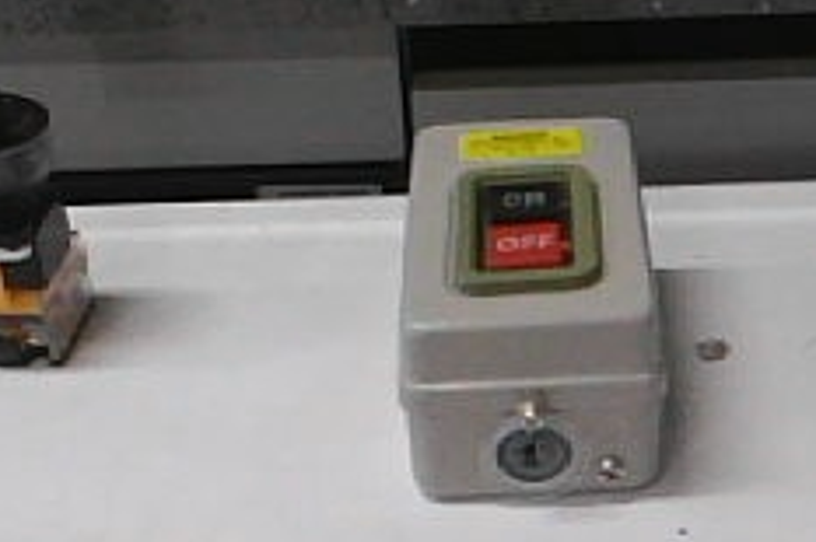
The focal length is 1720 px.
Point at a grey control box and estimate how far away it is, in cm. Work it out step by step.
Position in the image: (530, 354)
Endpoints: (401, 317), (663, 302)
Size in pixels = √((663 − 401)² + (317 − 302)²) = 262 px
Physical size ≈ 5.7 cm
Depth = focal length × physical size ÷ size in pixels = 1720 × 5.7 ÷ 262 = 37.4 cm
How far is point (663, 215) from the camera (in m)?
0.505
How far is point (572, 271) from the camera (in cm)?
38.0
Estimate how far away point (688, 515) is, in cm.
38.6
